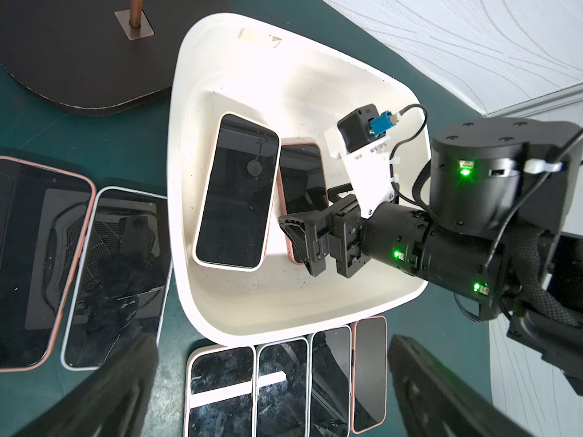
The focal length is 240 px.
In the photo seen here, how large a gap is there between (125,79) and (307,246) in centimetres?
22.5

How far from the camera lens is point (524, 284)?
0.149 m

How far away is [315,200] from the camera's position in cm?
33.3

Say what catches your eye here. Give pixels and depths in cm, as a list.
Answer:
- storage box [250,75]: 27.5 cm

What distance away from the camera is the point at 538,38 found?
1.504ft

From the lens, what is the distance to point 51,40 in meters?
0.184

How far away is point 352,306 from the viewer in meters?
0.298

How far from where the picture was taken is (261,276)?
0.986 ft

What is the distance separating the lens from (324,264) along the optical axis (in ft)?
0.833

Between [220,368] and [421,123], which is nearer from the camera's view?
[220,368]

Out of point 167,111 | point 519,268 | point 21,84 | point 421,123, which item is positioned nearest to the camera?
point 519,268

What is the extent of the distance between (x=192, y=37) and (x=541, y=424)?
0.905 meters

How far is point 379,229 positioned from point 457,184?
0.078 metres

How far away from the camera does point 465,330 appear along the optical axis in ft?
1.856

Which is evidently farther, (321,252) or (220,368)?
(220,368)

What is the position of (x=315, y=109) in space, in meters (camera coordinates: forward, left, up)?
(0.351, -0.033, 0.146)

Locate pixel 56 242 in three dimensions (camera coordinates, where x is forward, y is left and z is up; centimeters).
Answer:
(19.2, 19.8, -1.9)

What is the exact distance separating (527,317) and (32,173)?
0.360 meters
